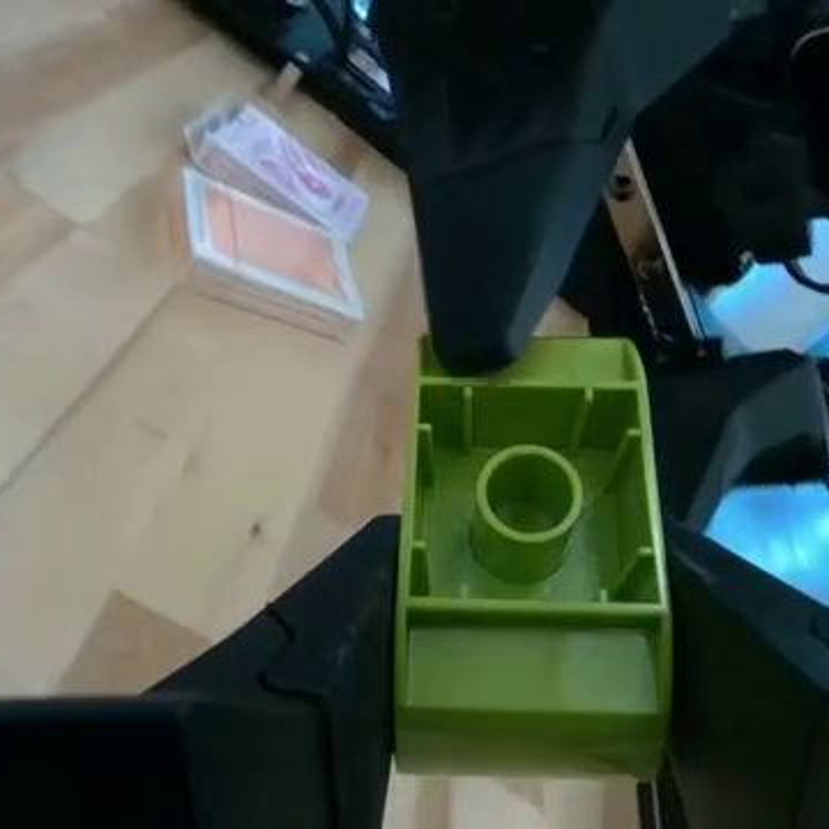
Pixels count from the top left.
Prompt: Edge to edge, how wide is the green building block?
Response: The green building block is approximately 0.031 m in width.

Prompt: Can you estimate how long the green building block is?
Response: The overall length of the green building block works out to 0.056 m.

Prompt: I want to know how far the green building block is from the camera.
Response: The distance from the camera to the green building block is 0.087 m.

